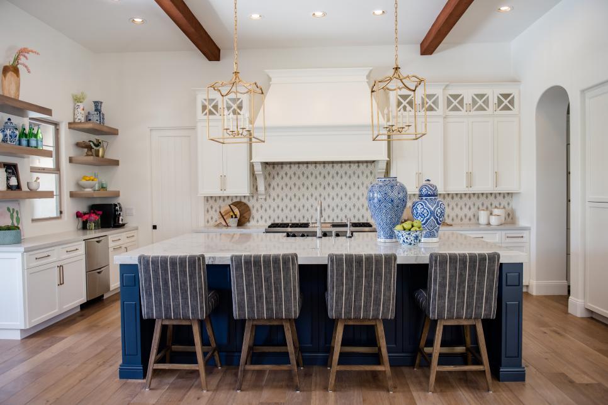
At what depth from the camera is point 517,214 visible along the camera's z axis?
17.9 ft

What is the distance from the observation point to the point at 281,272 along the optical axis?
2469mm

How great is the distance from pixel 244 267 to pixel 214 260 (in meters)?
0.28

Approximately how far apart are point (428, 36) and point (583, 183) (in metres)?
2.51

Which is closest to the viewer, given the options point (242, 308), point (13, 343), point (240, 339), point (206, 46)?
point (242, 308)

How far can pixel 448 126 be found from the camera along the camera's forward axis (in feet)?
17.4

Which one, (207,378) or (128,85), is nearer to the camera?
(207,378)

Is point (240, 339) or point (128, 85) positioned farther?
point (128, 85)

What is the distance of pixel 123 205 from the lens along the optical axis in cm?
577

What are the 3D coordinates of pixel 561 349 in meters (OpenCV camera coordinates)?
(2.09, 1.20, 3.27)

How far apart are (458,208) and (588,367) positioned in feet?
9.40

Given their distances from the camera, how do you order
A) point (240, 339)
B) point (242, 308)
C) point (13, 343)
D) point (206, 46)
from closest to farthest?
point (242, 308) → point (240, 339) → point (13, 343) → point (206, 46)

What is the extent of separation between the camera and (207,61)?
565 centimetres

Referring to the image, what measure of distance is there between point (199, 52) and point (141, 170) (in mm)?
1861

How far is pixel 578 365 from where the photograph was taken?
2.98 meters

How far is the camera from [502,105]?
17.3 ft

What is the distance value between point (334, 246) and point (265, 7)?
2871mm

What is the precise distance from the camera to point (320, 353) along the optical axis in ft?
9.82

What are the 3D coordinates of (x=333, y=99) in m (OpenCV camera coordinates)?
(0.38, -1.31, 5.13)

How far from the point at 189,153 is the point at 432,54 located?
11.9ft

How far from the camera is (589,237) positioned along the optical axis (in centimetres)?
398

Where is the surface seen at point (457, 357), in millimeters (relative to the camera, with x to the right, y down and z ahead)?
(1116, 1125, 2924)

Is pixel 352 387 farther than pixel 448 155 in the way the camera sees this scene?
No
